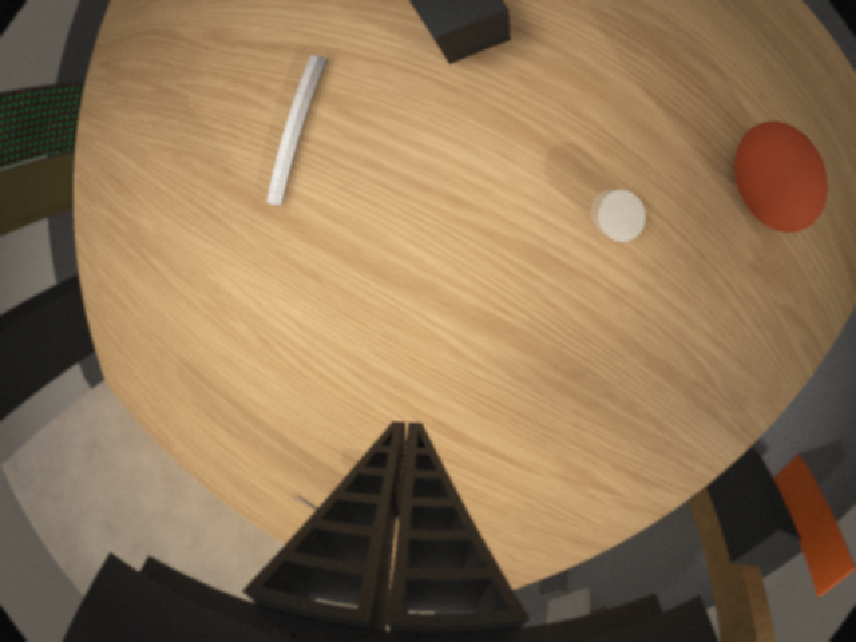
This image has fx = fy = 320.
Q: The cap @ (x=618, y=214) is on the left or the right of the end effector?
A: right
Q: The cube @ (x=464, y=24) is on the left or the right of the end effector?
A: right
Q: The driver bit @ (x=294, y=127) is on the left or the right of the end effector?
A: left
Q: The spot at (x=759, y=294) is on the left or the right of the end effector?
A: right
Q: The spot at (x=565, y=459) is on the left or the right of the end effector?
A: right
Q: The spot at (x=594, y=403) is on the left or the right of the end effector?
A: right
